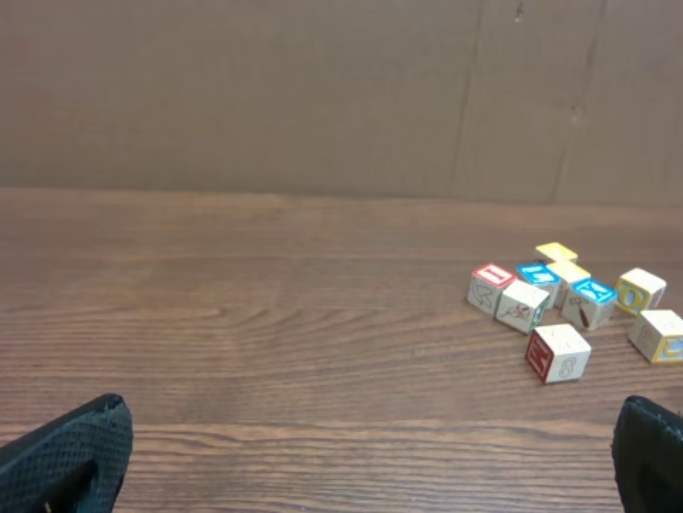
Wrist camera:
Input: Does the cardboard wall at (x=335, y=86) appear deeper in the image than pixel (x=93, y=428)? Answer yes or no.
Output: Yes.
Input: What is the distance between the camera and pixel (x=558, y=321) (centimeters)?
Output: 39.5 centimeters.
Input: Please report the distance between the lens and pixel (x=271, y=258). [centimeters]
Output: 47.6 centimeters.
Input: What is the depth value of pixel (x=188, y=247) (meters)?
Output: 0.492 meters.
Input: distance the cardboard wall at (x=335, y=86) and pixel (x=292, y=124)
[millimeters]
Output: 73 millimeters.
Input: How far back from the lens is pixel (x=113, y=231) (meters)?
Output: 0.519 meters.
